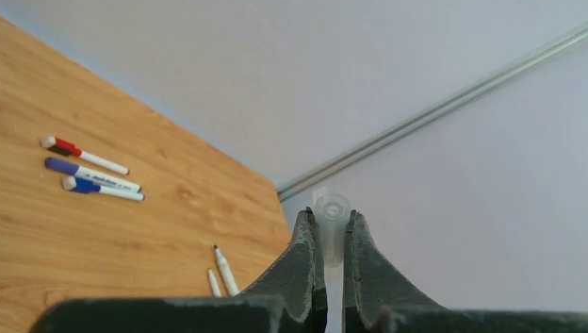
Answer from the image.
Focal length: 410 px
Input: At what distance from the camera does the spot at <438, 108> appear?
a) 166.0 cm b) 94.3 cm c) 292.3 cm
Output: b)
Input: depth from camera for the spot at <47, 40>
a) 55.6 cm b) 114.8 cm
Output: a)
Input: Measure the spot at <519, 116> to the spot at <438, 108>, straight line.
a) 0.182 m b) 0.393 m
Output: a)
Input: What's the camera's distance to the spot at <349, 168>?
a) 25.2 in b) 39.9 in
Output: b)
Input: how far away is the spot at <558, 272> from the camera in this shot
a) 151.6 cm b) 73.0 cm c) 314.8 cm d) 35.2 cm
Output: b)
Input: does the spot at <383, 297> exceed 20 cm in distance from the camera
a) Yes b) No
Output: b)
